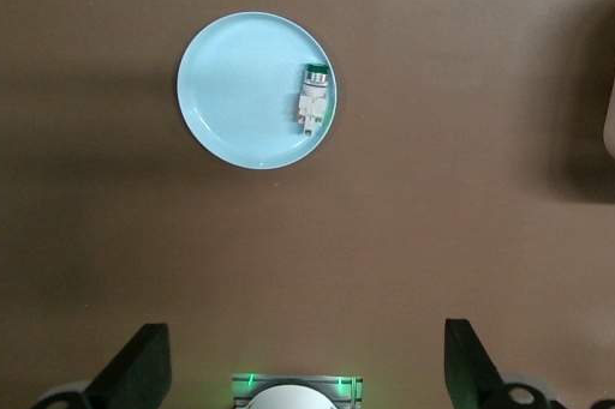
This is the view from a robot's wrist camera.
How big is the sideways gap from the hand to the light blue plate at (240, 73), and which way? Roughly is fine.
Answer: 11 centimeters left
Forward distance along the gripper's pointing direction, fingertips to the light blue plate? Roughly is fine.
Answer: 39 centimeters
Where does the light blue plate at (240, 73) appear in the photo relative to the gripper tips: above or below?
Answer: above
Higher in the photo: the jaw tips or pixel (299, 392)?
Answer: the jaw tips
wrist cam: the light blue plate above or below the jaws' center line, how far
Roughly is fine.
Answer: 12 centimeters up
